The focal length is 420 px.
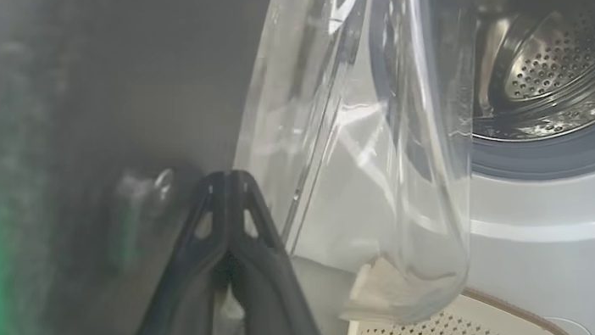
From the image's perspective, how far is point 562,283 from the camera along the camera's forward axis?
0.57 metres

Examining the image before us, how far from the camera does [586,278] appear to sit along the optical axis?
0.55 m

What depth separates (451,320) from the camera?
2.009 ft

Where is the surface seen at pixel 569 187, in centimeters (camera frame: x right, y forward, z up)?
(30.4, 51.7, -2.0)

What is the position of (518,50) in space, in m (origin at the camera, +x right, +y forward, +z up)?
(0.242, 0.478, 0.129)

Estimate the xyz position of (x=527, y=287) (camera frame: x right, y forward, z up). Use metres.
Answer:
(0.285, 0.583, -0.148)

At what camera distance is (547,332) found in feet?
1.90

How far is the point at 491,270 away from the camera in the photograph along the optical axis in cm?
58.3

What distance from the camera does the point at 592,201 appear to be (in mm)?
518

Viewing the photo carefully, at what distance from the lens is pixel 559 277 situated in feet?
1.85

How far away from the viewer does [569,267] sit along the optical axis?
552 mm

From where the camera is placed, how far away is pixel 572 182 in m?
0.51

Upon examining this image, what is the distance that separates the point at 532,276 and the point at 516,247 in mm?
48
